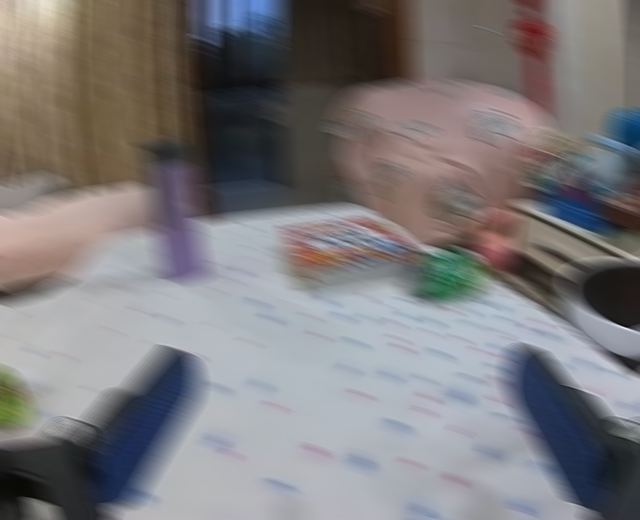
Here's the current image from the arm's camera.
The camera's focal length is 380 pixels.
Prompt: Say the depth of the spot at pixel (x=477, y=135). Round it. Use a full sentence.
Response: The scene depth at the spot at pixel (x=477, y=135) is 156 cm.

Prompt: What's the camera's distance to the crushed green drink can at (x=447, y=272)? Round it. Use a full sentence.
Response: The camera sees the crushed green drink can at (x=447, y=272) at a depth of 44 cm.

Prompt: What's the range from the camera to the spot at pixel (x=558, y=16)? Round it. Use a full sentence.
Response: Measured from the camera, the spot at pixel (x=558, y=16) is 124 cm away.

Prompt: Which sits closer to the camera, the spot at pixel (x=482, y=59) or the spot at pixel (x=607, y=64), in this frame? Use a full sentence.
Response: Checking the spot at pixel (x=482, y=59) against the spot at pixel (x=607, y=64), the one with less depth is the spot at pixel (x=607, y=64).

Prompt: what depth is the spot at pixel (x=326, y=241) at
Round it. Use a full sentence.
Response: The spot at pixel (x=326, y=241) is at a depth of 56 cm.

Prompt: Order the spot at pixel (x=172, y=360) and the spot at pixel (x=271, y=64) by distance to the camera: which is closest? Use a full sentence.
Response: The nearer to the camera, of the spot at pixel (x=172, y=360) and the spot at pixel (x=271, y=64), is the spot at pixel (x=172, y=360).

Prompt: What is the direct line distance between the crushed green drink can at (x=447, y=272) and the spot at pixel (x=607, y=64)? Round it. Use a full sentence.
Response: The segment joining the crushed green drink can at (x=447, y=272) and the spot at pixel (x=607, y=64) has a length of 154 cm.

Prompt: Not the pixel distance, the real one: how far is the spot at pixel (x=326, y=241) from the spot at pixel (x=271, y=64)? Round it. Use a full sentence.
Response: The spot at pixel (x=326, y=241) and the spot at pixel (x=271, y=64) are 351 cm apart.

